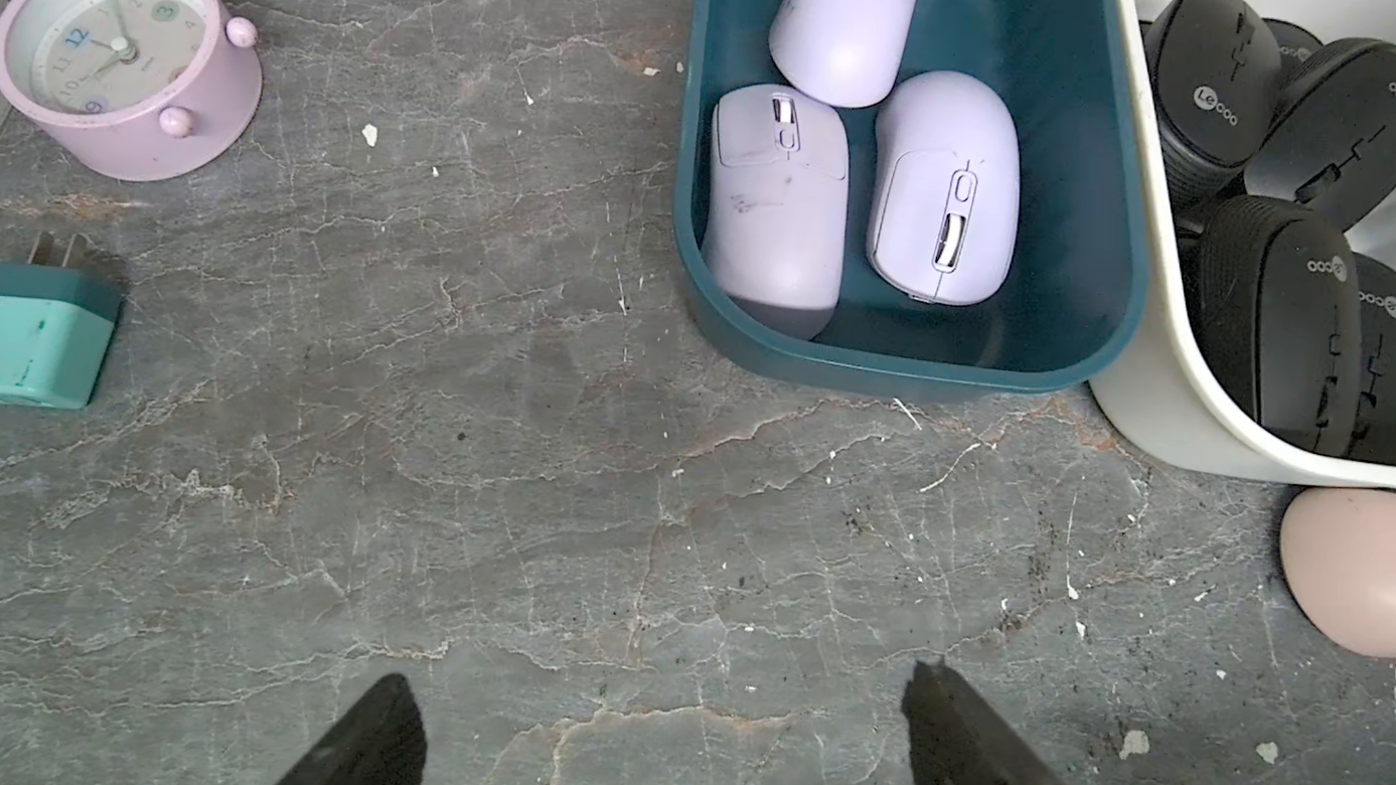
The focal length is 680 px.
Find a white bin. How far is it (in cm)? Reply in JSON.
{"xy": [1167, 391], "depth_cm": 23.7}
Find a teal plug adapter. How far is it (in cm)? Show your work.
Position in the image: (20, 337)
Opposite edges: (16, 403), (35, 263)
Size in pixels = √((35 - 16)² + (403 - 263)²) = 141 px
Real size ≈ 4.7 cm
Distance from the camera = focal length × real size / size in pixels = 680 × 4.7 / 141 = 22.7 cm
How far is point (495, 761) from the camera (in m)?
0.231
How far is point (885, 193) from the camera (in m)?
0.279
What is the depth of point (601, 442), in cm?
26.6
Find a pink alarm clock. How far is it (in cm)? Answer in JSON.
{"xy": [121, 46], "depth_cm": 27.1}
